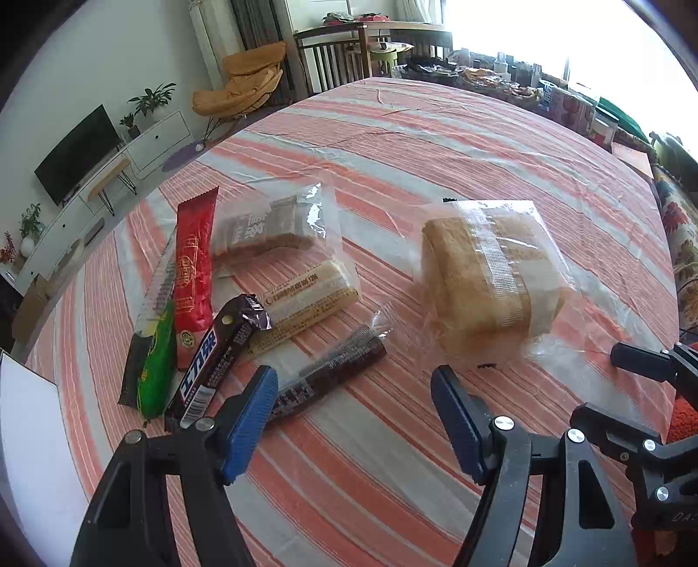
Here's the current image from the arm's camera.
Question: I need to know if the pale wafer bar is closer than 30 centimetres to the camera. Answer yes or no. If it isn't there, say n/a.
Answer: yes

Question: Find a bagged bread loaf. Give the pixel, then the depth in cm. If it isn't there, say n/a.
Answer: [484, 279], 11.8 centimetres

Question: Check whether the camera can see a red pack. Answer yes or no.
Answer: yes

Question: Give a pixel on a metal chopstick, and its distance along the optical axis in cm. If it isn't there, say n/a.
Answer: n/a

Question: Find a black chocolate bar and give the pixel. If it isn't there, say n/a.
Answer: [214, 362]

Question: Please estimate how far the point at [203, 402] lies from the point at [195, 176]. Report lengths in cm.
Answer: 34.8

